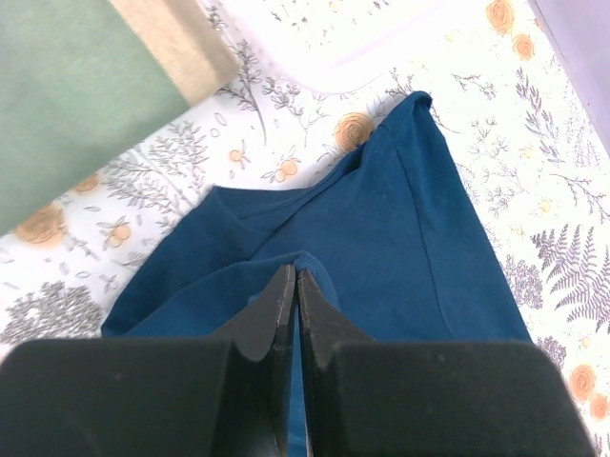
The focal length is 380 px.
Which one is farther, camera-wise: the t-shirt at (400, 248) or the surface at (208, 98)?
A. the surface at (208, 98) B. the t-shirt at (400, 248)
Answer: B
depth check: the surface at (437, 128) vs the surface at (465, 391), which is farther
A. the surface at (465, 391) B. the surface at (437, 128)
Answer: B
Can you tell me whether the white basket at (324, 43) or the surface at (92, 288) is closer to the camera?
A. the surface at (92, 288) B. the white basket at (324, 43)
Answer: A
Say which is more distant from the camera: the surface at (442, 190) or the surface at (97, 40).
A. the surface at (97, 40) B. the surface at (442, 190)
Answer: B
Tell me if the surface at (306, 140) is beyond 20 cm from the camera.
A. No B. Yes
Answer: B
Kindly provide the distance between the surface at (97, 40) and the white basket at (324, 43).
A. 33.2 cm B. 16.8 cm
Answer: B
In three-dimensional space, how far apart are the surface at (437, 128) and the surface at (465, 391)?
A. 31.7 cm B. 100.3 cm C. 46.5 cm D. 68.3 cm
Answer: A
